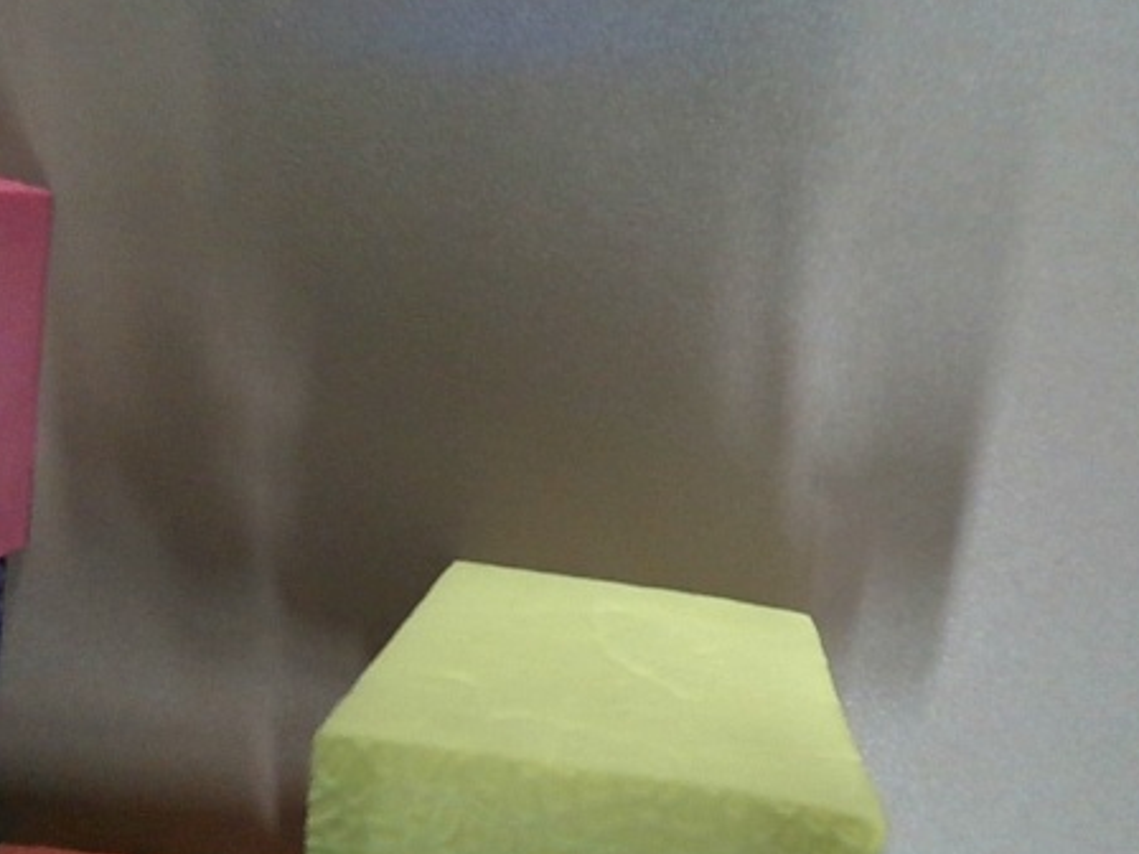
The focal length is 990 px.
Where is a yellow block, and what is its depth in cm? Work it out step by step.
Location: (593, 812)
Edges: (308, 823), (880, 823)
Size in the image = 880 - 308 = 572 px
Physical size: about 6.0 cm
Distance = focal length * physical size / size in the image = 990 * 6.0 / 572 = 10.4 cm
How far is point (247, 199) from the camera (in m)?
0.15
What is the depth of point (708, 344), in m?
0.15
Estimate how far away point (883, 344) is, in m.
0.15
